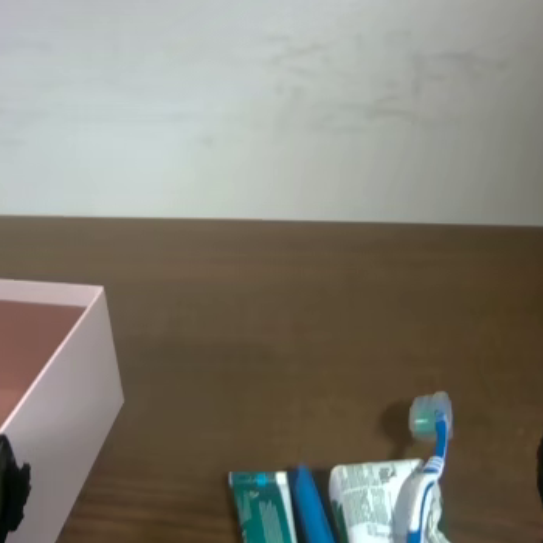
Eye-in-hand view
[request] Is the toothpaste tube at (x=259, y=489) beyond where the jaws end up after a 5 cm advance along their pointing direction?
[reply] Yes
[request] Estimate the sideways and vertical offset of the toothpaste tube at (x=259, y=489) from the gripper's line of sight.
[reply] Right 0.0 cm; down 14.9 cm
